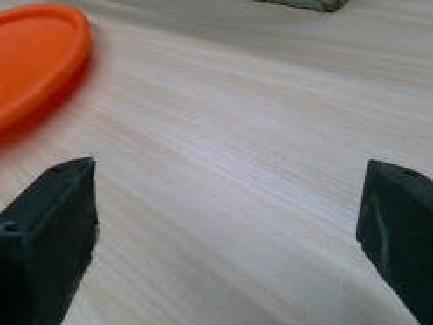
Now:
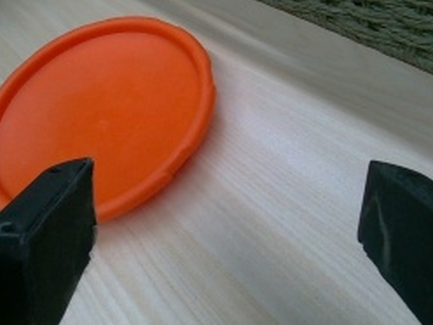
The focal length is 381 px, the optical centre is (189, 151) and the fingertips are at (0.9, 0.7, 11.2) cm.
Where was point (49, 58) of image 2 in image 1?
out of view
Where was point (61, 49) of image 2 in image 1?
out of view
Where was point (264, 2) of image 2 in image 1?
out of view
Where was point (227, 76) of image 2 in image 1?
[105, 35]
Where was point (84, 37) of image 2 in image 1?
out of view
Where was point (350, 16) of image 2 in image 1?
out of view
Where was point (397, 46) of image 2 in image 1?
out of view
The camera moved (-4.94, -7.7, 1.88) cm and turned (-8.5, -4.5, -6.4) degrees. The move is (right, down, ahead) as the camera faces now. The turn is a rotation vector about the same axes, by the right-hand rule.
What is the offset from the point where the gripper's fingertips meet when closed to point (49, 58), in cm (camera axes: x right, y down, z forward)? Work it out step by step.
Same point in image 1: out of view, so can't triangulate
Depth ≈ 26.7 cm
Right of the camera = (x - centre x) × depth / focal length = (49 - 189) × 26.7 / 381 = -9.8 cm
Down from the camera = (y - centre y) × depth / focal length = (58 - 151) × 26.7 / 381 = -6.5 cm
Offset = (right, down, depth) - fingertips = (-9.8, -6.5, 26.7) - (0.9, 0.7, 11.2) = (-10.7, -7.2, 15.5) cm
If I closed now, would that point be between the fingertips? no
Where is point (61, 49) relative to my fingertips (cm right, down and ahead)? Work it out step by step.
Same point in image 1: out of view, so can't triangulate
Depth ≈ 26.8 cm
Right of the camera = (x - centre x) × depth / focal length = (61 - 189) × 26.8 / 381 = -9.0 cm
Down from the camera = (y - centre y) × depth / focal length = (49 - 151) × 26.8 / 381 = -7.2 cm
Offset = (right, down, depth) - fingertips = (-9.0, -7.2, 26.8) - (0.9, 0.7, 11.2) = (-9.9, -7.9, 15.6) cm
If I closed now, would that point be between the fingertips? no
